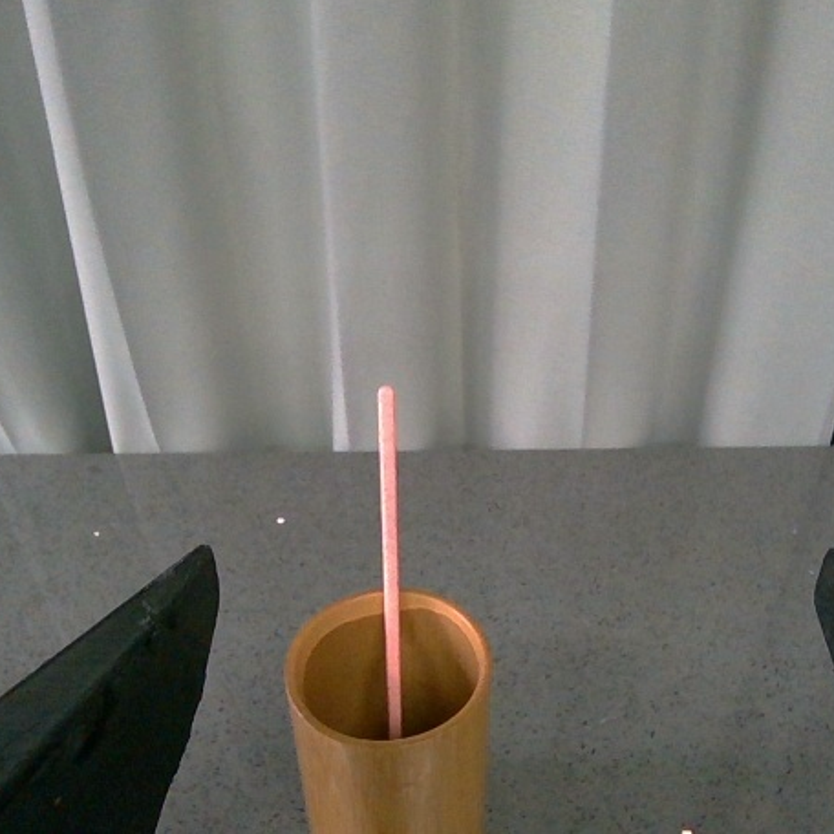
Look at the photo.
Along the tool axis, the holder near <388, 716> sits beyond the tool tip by 0.143 m.
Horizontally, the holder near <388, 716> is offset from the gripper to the left.
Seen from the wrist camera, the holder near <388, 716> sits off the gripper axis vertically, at 0.224 m down.
